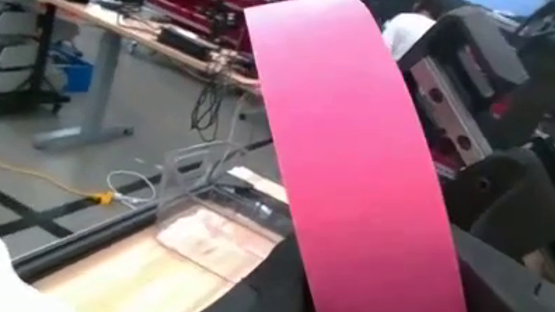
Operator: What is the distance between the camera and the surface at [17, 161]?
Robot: About 247.4 cm from the camera.
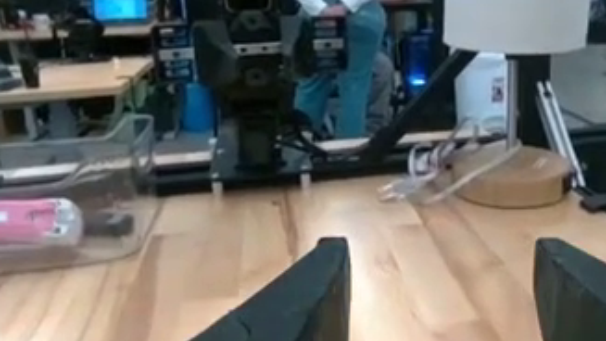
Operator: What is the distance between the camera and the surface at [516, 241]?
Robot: About 55.4 cm from the camera.
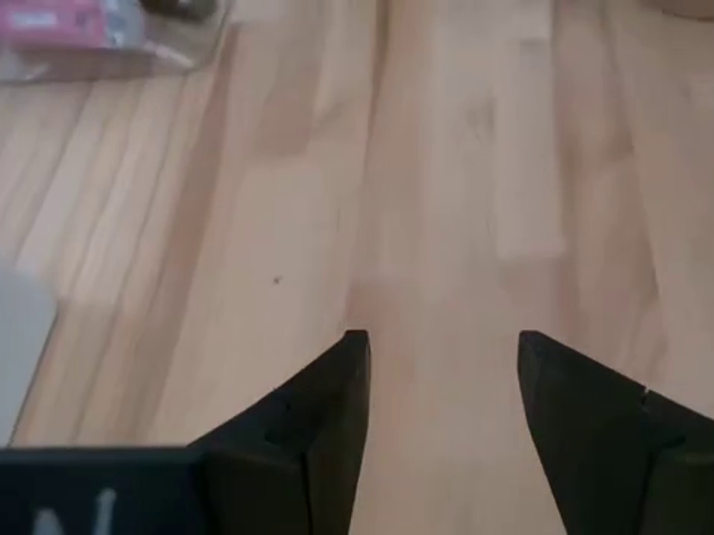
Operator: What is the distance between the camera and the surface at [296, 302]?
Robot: About 31.2 cm from the camera.
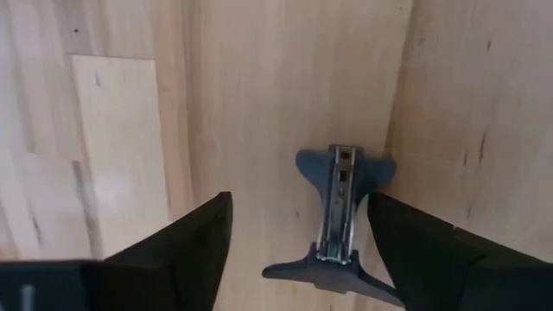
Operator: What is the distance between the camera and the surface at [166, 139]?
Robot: About 12.3 cm from the camera.
